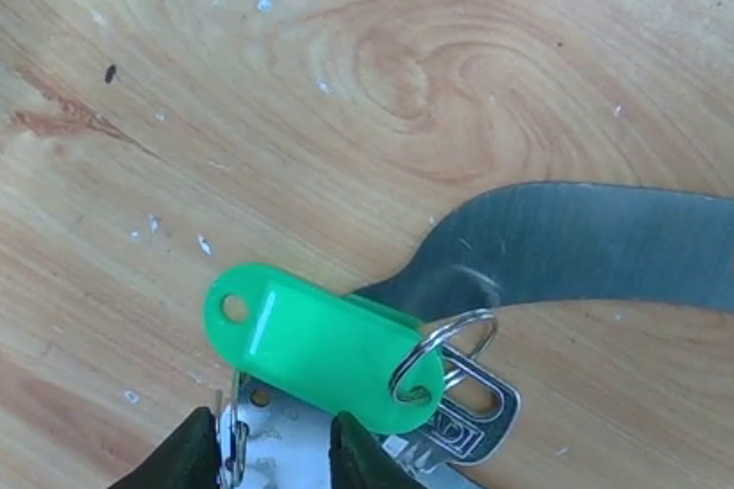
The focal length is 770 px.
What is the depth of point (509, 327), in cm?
14.1
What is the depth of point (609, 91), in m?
0.12
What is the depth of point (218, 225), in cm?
14.7
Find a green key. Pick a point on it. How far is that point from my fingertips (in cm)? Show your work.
Where the fingertips would meet: at (270, 416), depth ≈ 14.9 cm
Green key: at (320, 343), depth ≈ 14.5 cm
Ahead = object depth - fingertip depth = 14.5 - 14.9 = -0.4 cm
Right of the fingertips ≈ 0.9 cm
Down from the fingertips ≈ -1.4 cm
Total distance = √(ahead² + right² + down²) = √((-0.4)² + 0.9² + (-1.4)²) = 1.7 cm
